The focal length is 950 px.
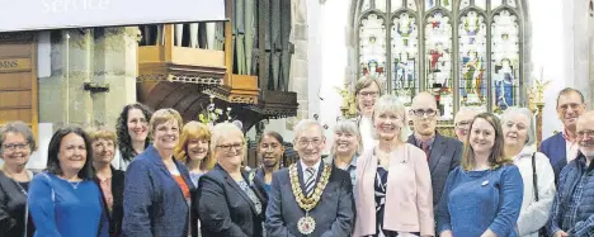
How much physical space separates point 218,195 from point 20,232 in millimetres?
931

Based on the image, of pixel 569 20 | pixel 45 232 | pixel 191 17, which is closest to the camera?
pixel 45 232

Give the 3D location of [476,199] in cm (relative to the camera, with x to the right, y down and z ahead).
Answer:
(84, 38, 440)

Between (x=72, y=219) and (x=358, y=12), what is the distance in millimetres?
14730

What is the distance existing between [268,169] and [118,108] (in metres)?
1.49

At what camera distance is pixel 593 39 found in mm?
15229

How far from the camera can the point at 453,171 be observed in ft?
15.1

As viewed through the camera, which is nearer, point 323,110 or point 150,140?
point 150,140

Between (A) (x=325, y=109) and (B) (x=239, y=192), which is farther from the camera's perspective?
(A) (x=325, y=109)

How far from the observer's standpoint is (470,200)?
14.5 feet

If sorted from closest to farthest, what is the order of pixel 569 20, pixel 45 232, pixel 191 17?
1. pixel 45 232
2. pixel 191 17
3. pixel 569 20

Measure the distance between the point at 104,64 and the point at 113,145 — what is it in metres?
1.87

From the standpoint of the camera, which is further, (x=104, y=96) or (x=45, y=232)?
(x=104, y=96)

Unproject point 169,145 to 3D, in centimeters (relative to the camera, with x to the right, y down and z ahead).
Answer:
(-63, 13, 471)

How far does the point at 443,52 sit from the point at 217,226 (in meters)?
14.7

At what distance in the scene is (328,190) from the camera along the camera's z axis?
15.1 feet

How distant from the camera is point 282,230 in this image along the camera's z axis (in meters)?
4.53

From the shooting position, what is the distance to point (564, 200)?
182 inches

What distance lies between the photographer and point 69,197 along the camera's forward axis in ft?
14.5

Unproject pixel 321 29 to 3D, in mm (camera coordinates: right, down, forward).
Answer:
(473, -1688, 18125)

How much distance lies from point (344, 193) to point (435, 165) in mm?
559

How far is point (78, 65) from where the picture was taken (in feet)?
21.5

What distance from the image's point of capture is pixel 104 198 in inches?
189
